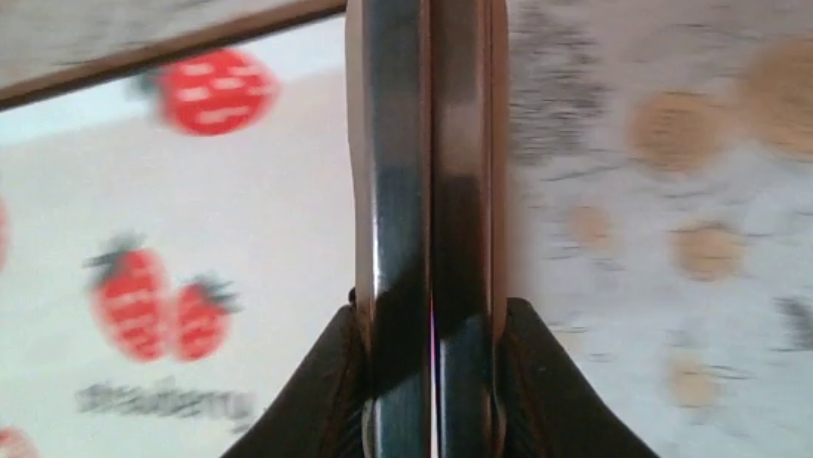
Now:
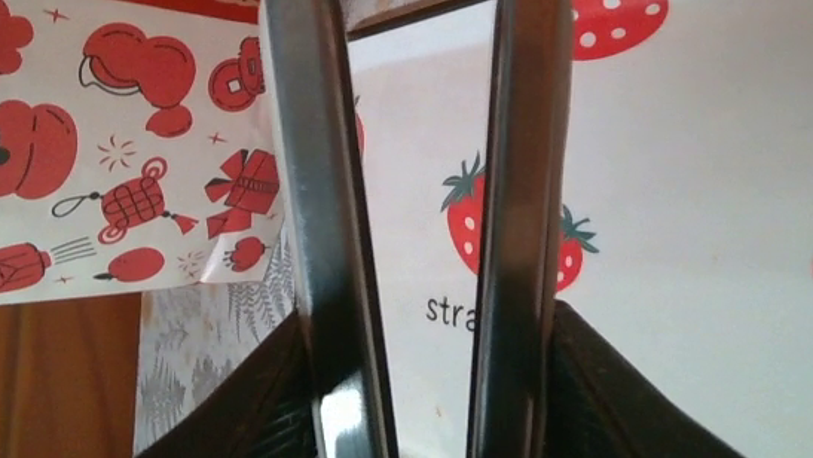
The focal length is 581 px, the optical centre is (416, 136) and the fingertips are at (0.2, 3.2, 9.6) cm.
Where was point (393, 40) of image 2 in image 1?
[37, 114]
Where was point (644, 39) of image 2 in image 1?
[261, 117]
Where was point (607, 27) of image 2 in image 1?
[227, 106]
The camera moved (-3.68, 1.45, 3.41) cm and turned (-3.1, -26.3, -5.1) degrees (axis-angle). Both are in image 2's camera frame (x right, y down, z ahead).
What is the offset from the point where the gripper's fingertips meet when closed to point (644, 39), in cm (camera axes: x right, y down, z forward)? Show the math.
In image 1: (261, 117)
Lens distortion: small
With the camera's turn undone = (261, 117) rotated by (3.1, 26.3, 5.1) degrees = (536, 84)
Parallax in x = 536 − 644 = -108 px
Pixels from centre = 536 − 416 = 120 px
Depth = (focal length × move right − pixels from centre × move ahead) ÷ parallax = (581 × (-3.68) − 120 × 3.41) ÷ (-108) = (-2138.08 − 409.2) ÷ (-108) = -2547.28 ÷ (-108) = 23.6 cm
Right of the camera = (x − centre x) × depth ÷ focal length = (644 − 416) × 23.6 ÷ 581 = 9.3 cm
Down from the camera = (y − centre y) × depth ÷ focal length = (39 − 136) × 23.6 ÷ 581 = -3.9 cm
Offset = (right, down, depth) − fingertips = (9.3, -3.9, 23.6) − (0.2, 3.2, 9.6) = (9.1, -7.1, 14.0) cm
Is that point where the fingertips would close? no
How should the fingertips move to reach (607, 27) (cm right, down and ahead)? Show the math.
In image 1: (227, 106)
Lens distortion: small
With the camera's turn undone = (227, 106) rotated by (3.1, 26.3, 5.1) degrees = (505, 71)
Parallax in x = 505 − 607 = -102 px
Pixels from centre = 505 − 416 = 89 px
Depth = (focal length × move right − pixels from centre × move ahead) ÷ parallax = (581 × (-3.68) − 89 × 3.41) ÷ (-102) = (-2138.08 − 303.49) ÷ (-102) = -2441.57 ÷ (-102) = 23.9 cm
Right of the camera = (x − centre x) × depth ÷ focal length = (607 − 416) × 23.9 ÷ 581 = 7.9 cm
Down from the camera = (y − centre y) × depth ÷ focal length = (27 − 136) × 23.9 ÷ 581 = -4.5 cm
Offset = (right, down, depth) − fingertips = (7.9, -4.5, 23.9) − (0.2, 3.2, 9.6) = (7.7, -7.7, 14.3) cm
Is that point where the fingertips would close? no
